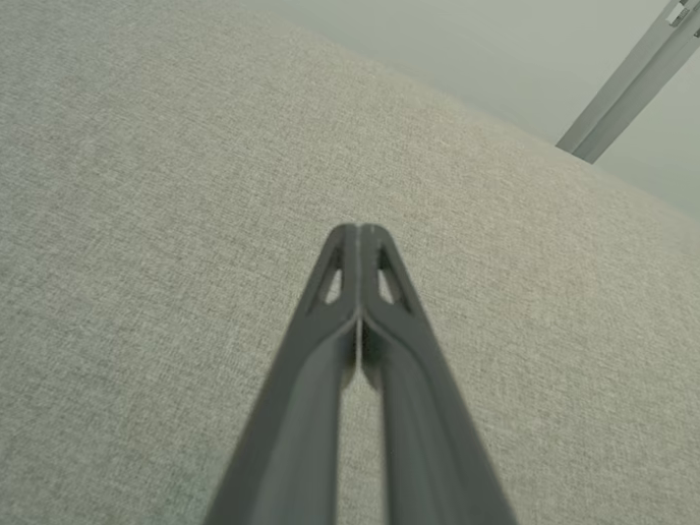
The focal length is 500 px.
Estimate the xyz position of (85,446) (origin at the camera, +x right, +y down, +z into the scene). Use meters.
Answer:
(-0.081, 0.056, 0.154)

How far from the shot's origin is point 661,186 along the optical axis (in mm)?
766

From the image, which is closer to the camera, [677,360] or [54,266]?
[54,266]

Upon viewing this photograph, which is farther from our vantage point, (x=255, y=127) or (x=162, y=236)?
(x=255, y=127)

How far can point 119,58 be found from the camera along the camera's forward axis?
27.4 cm

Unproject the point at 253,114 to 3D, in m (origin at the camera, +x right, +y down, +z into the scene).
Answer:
(-0.056, -0.087, 0.283)

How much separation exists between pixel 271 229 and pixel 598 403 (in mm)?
174

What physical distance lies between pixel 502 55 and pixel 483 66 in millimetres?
29

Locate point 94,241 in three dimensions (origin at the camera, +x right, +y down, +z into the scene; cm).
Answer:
(-10.2, -0.8, 19.4)

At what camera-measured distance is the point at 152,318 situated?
0.18 m

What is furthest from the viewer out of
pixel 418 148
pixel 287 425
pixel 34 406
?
pixel 418 148

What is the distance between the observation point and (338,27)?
0.69 meters

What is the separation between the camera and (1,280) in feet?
0.56

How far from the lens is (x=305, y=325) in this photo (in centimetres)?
8.1

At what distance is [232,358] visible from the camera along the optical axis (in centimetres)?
18.7

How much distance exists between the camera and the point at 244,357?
18.9 cm

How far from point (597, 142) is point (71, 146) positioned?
2.421 feet

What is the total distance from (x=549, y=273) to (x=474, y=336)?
8.3 centimetres

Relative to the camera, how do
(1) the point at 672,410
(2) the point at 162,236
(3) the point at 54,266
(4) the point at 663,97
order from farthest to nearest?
(4) the point at 663,97
(1) the point at 672,410
(2) the point at 162,236
(3) the point at 54,266

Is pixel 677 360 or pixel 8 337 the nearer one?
pixel 8 337

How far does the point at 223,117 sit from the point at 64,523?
0.664ft

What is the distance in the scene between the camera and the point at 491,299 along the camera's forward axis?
257 millimetres

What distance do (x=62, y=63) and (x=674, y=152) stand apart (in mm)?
796
